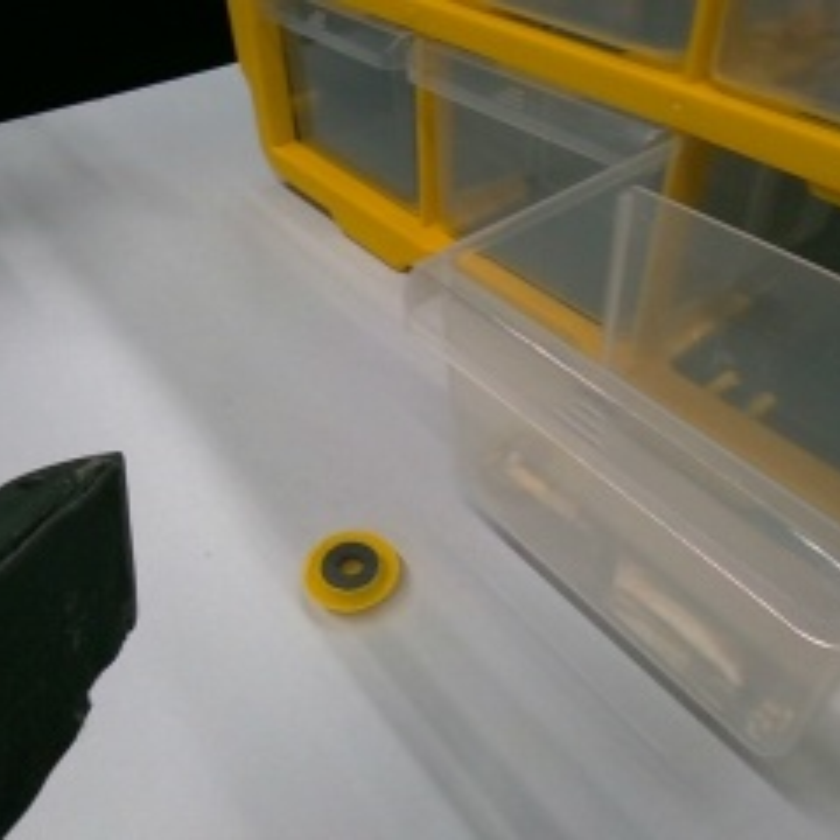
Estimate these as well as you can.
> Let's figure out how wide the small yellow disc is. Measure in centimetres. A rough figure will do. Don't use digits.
three centimetres
